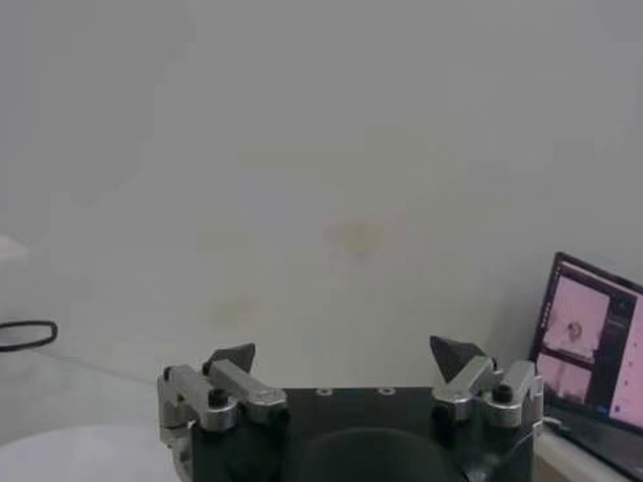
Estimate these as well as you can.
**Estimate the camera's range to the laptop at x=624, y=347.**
28.5 inches.

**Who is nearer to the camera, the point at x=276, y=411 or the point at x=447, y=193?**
The point at x=276, y=411.

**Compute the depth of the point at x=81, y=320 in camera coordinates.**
25.1 inches.

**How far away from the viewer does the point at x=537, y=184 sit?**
31.4 inches.

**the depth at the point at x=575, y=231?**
32.2 inches.

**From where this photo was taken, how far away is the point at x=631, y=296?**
28.9 inches.

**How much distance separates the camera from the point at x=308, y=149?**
27.8 inches.

